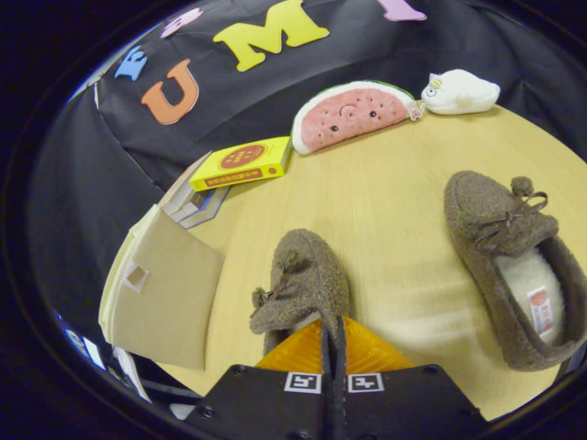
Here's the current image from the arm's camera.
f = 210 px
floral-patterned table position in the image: can't see any floral-patterned table
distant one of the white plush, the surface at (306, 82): the surface at (306, 82)
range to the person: not in frame
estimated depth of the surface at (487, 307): 4.3 inches
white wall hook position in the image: not in the image
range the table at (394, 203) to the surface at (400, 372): 9.7 inches
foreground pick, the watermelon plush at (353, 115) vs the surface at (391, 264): the surface at (391, 264)
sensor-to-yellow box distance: 20.3 inches
